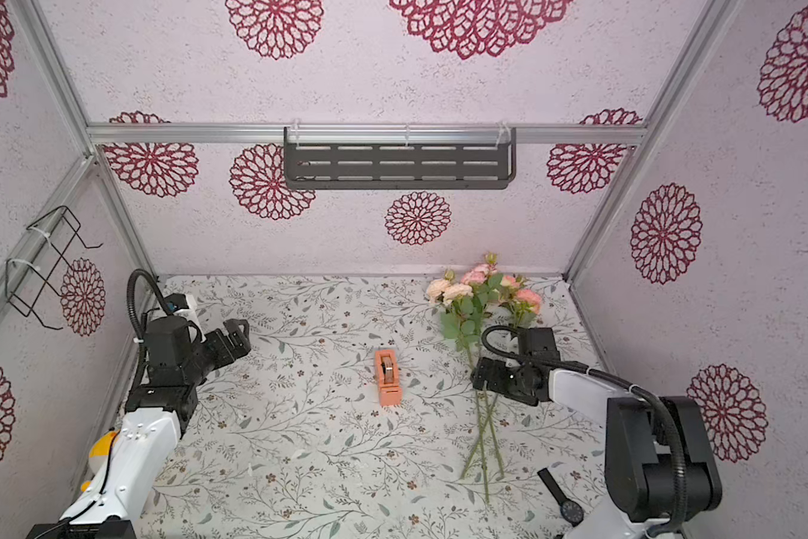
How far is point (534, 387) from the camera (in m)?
0.73
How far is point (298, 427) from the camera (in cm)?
95.4
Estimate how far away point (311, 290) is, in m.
1.22
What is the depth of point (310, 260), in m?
1.25
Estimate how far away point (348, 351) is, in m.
1.08
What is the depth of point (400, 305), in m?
1.18
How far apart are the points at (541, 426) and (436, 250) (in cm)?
53.0
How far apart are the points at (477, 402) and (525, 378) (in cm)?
23.4
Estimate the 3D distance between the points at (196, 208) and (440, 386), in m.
0.74
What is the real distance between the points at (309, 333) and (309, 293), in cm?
13.7
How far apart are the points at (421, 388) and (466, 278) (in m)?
0.34
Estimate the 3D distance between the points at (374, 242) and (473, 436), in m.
0.56
